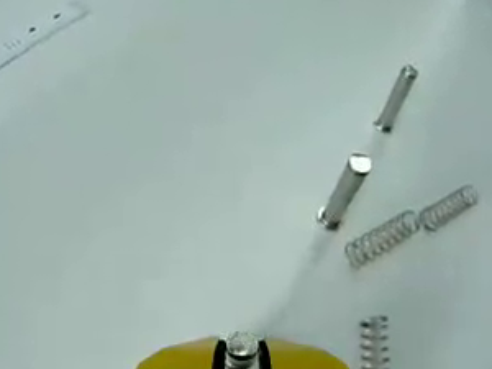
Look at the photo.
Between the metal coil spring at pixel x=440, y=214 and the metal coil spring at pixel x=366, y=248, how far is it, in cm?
6.3
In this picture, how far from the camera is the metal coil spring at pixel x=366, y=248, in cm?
19.0
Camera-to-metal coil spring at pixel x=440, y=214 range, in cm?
20.0
